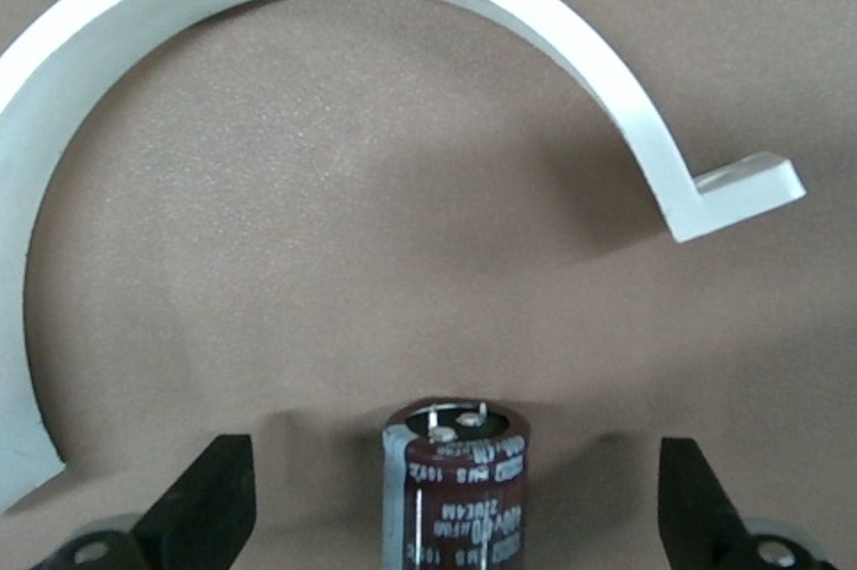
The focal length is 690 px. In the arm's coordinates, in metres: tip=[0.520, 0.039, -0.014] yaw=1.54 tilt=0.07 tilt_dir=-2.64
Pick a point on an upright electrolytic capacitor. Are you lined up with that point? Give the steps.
Upright electrolytic capacitor: pixel (459, 528)
Spot straight below the gripper: (456, 475)
Error right in the picture ≈ 0.005 m
Error up in the picture ≈ 0.004 m
Picture right, in the arm's axes = (cos(yaw), sin(yaw)) = (cos(1.54), sin(1.54)) = (0.031, 1.000)
Picture up, in the arm's axes = (-sin(yaw), cos(yaw)) = (-1.000, 0.031)
Move = error right · picture right + error up · picture up = 0.005 · (0.031, 1.000) + 0.004 · (-1.000, 0.031) = (-0.004, 0.005) m
Goal = tip + move = (0.520, 0.039) + (-0.004, 0.005) = (0.516, 0.044) m
Length of the move = √((-0.004)² + 0.005²) = 0.006 m
Lined up (within 0.02 m)? 0.006 < 0.02, so yes
